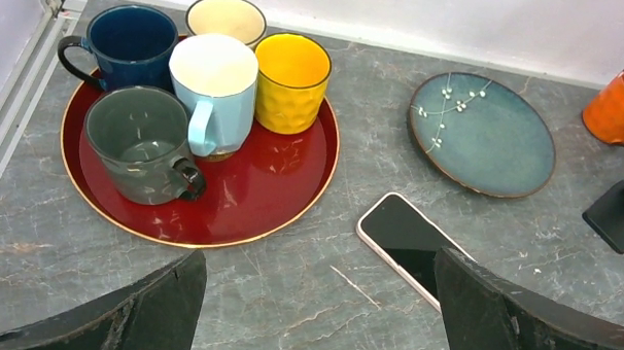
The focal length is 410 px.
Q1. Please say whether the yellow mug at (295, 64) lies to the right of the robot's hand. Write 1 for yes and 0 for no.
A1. 0

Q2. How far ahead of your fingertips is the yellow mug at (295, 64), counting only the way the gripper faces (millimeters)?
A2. 361 mm

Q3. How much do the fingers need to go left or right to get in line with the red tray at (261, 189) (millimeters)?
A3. Left: 70 mm

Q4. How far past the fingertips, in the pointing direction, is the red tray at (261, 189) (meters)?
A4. 0.227 m

